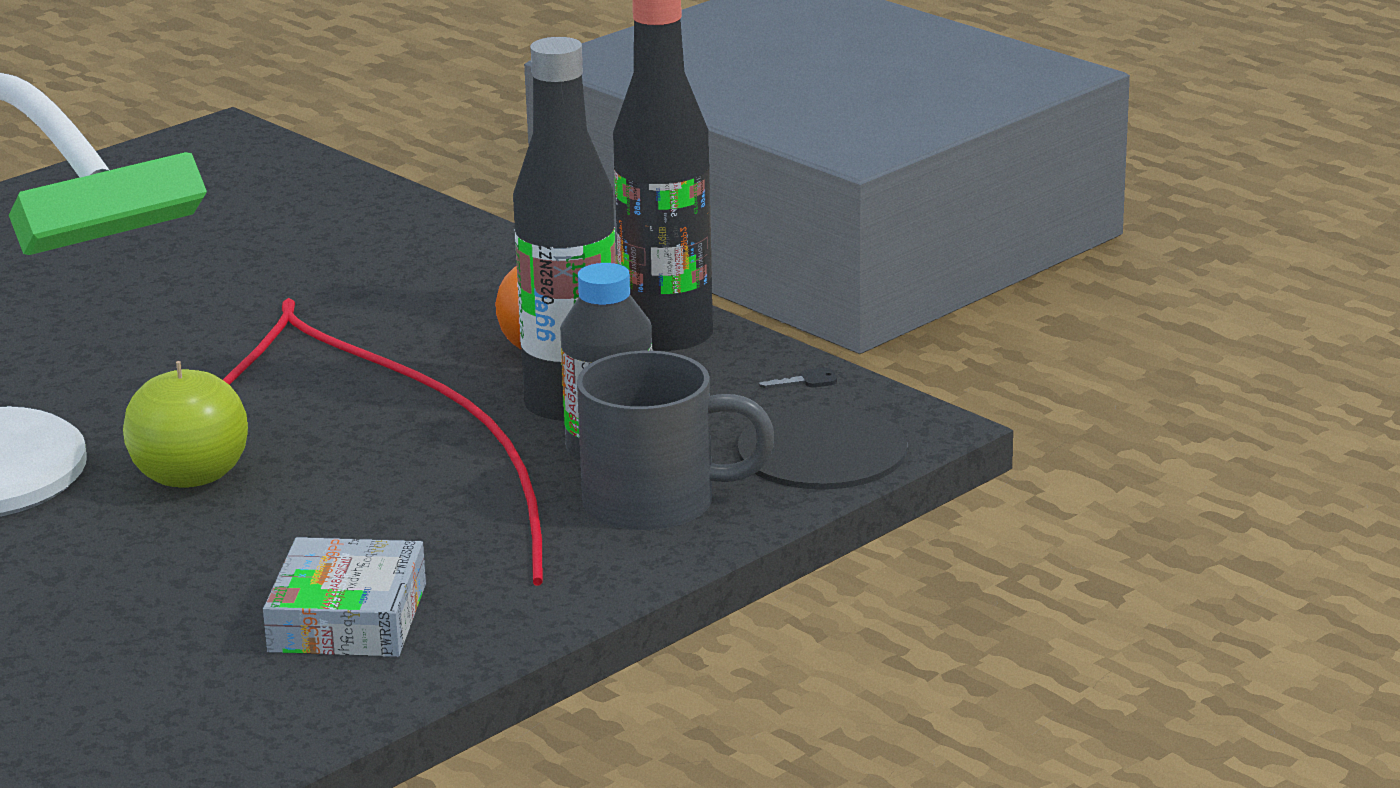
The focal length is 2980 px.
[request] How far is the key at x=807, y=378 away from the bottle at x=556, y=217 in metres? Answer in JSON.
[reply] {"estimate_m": 0.20}
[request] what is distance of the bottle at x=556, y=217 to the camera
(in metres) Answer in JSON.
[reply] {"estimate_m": 1.76}
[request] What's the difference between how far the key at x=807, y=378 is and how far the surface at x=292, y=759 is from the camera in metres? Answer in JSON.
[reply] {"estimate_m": 0.37}
